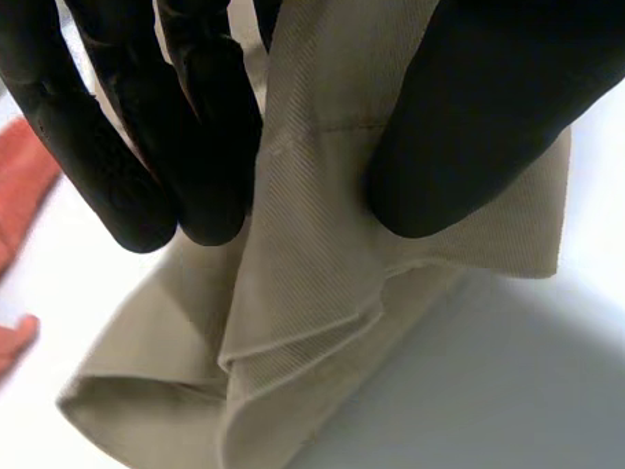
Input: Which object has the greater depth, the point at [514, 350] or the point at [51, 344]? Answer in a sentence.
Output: The point at [51, 344] lies farther out.
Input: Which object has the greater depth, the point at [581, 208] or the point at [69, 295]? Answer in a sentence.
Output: The point at [69, 295] lies farther out.
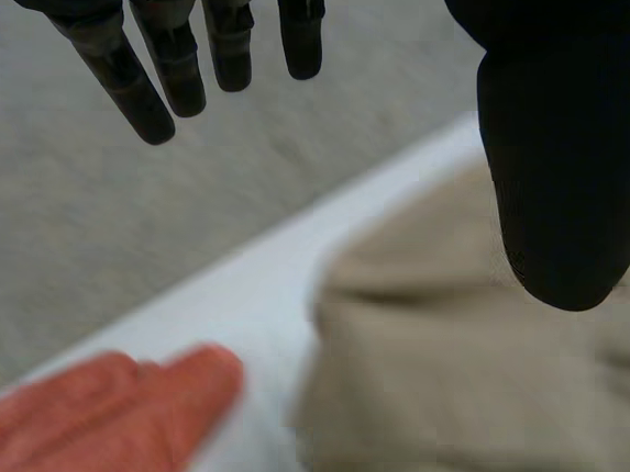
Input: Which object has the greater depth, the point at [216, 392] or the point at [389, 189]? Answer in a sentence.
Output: The point at [389, 189] lies farther out.
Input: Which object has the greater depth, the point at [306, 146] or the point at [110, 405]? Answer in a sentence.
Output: The point at [306, 146] lies farther out.
